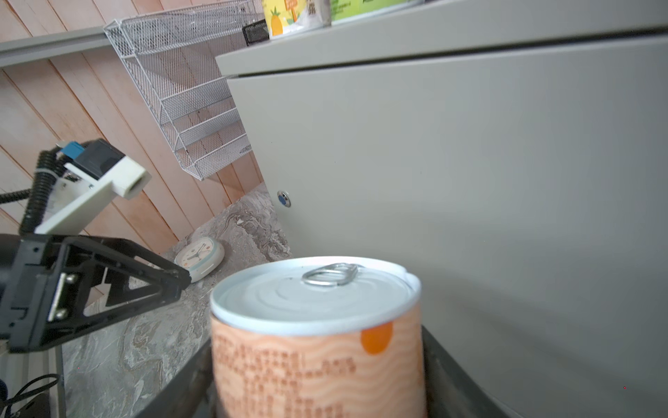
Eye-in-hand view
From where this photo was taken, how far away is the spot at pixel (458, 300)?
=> Approx. 8.2 inches
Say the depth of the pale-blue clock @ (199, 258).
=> Approx. 19.8 inches
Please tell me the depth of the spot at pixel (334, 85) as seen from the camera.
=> Approx. 7.0 inches
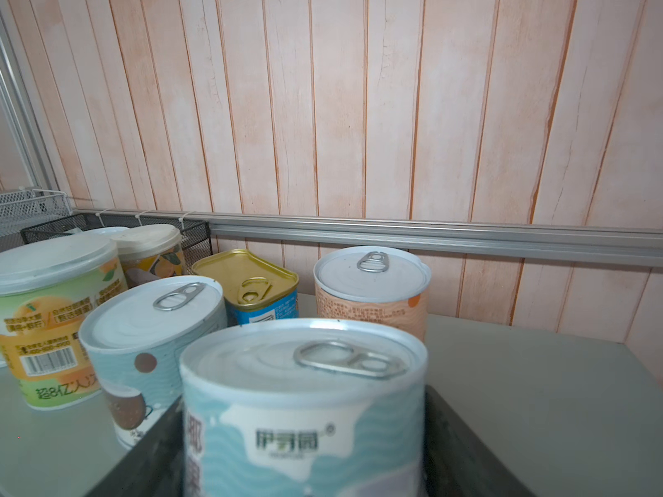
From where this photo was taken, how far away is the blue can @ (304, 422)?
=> Approx. 2.1 inches
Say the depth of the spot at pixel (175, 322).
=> Approx. 5.5 inches
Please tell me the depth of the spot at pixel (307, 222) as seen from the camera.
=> Approx. 16.5 inches
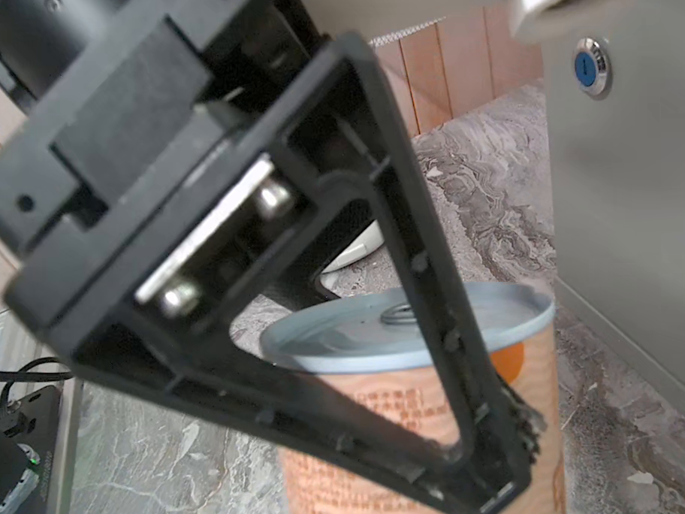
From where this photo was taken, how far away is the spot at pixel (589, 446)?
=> Approx. 10.6 inches
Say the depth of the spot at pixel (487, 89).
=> Approx. 28.5 inches
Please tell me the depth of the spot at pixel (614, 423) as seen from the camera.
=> Approx. 10.8 inches
